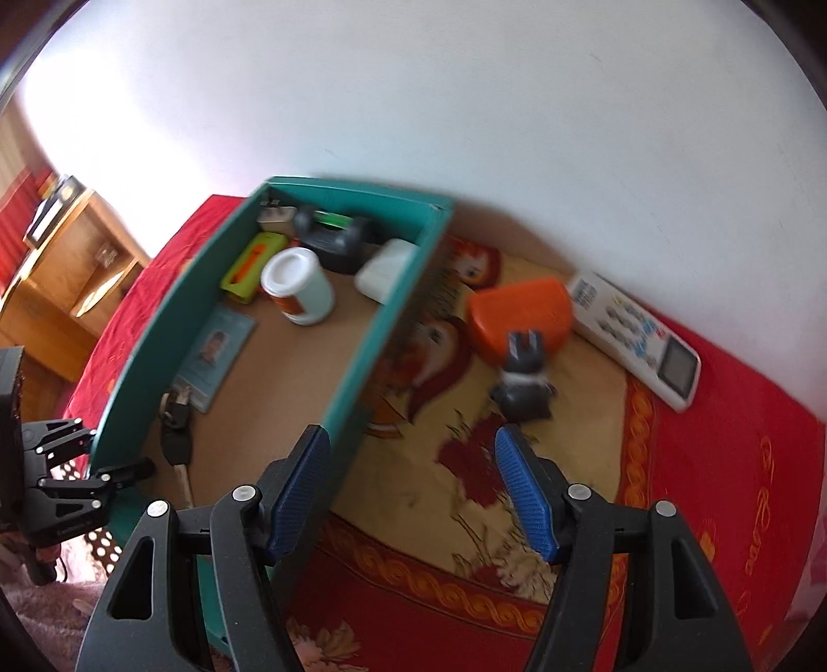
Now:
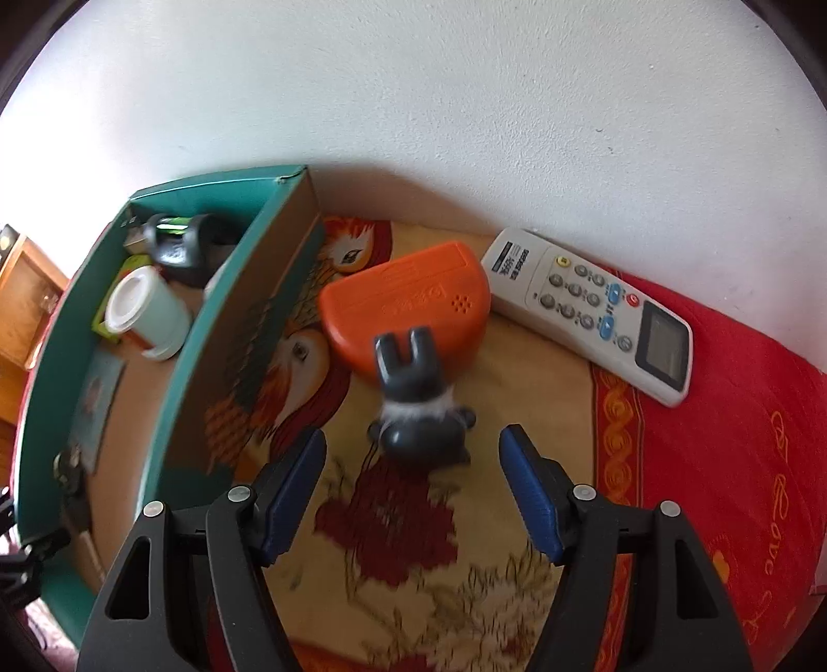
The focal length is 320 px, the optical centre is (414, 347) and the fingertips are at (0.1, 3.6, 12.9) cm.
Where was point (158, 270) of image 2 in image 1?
[312, 252]
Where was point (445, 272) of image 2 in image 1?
[549, 298]
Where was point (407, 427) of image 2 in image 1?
[521, 389]
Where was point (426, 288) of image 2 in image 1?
[538, 306]
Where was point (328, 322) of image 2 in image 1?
[475, 317]
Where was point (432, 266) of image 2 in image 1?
[542, 293]
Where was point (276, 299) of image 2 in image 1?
[421, 294]
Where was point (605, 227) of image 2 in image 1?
[649, 280]
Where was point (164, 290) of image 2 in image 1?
[319, 270]
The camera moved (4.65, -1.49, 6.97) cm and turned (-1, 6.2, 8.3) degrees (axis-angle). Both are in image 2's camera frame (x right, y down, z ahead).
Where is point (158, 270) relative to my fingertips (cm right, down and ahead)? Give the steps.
Match in image 1: (312, 252)
Lens distortion: too large to triangulate
Estimated depth: about 17.3 cm
Right of the camera: about -18.7 cm
Down from the camera: about -5.7 cm
Offset = (right, down, depth) - fingertips = (-18.7, -5.7, 17.3) - (0.1, 3.6, 12.9) = (-18.8, -9.3, 4.4) cm
If I closed now, would that point be between the fingertips? no
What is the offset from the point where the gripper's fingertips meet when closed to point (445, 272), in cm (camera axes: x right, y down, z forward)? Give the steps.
Match in image 1: (549, 298)
Lens distortion: too large to triangulate
Estimated depth: about 12.5 cm
Right of the camera = (x - centre x) * depth / focal length = (445 - 414) * 12.5 / 320 = 1.2 cm
Down from the camera = (y - centre y) * depth / focal length = (272 - 347) * 12.5 / 320 = -2.9 cm
Offset = (right, down, depth) - fingertips = (1.2, -2.9, 12.5) - (0.1, 3.6, 12.9) = (1.1, -6.5, -0.4) cm
If I closed now, would that point be between the fingertips? no
